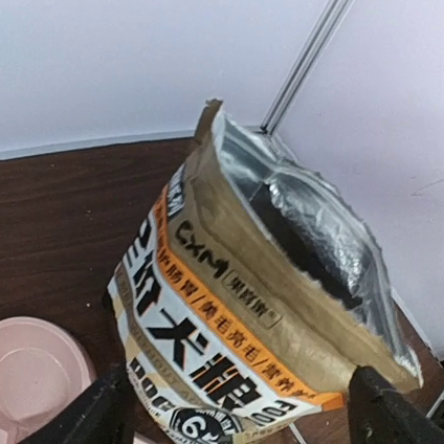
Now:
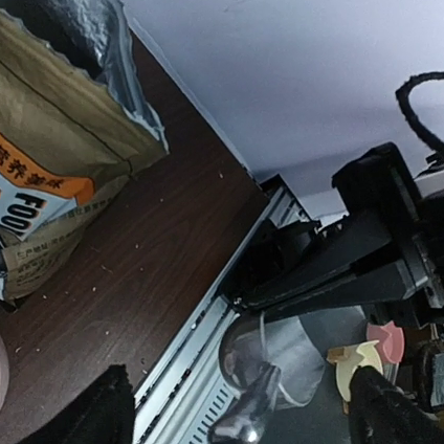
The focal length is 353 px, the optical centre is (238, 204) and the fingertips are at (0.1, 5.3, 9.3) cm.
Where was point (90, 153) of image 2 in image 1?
[351, 379]
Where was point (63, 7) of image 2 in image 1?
[320, 240]
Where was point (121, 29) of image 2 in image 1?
[380, 272]
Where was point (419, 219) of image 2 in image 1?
out of view
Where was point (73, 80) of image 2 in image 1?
[356, 330]
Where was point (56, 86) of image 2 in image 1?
[339, 332]
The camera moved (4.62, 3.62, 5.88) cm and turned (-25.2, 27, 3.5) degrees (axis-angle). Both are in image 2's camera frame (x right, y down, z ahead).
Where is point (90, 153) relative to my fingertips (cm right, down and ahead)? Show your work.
In image 1: (351, 379)
Lens distortion: too large to triangulate
Estimated depth ≈ 16.5 cm
Right of the camera ≈ -7.4 cm
Down from the camera ≈ -2.6 cm
Offset = (right, down, depth) − fingertips = (-7.4, -2.6, 16.5) − (0.1, 5.3, 9.3) = (-7.5, -7.9, 7.2) cm
Between the fingers? no
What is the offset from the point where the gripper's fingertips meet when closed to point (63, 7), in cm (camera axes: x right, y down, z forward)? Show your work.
In image 1: (320, 240)
Lens distortion: too large to triangulate
Estimated depth ≈ 17.2 cm
Right of the camera ≈ -10.6 cm
Down from the camera ≈ -11.8 cm
Offset = (right, down, depth) − fingertips = (-10.6, -11.8, 17.2) − (0.1, 5.3, 9.3) = (-10.7, -17.1, 7.9) cm
Between the fingers? no
